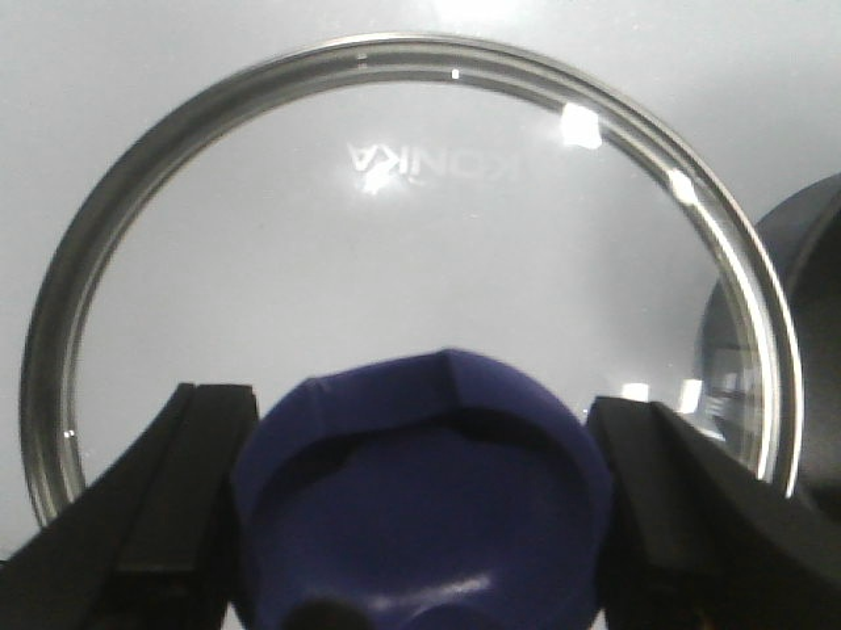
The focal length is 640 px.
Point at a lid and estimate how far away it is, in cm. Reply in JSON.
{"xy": [365, 200], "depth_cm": 29.8}
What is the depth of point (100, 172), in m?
0.310
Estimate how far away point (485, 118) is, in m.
0.293
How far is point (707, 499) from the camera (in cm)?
8.4
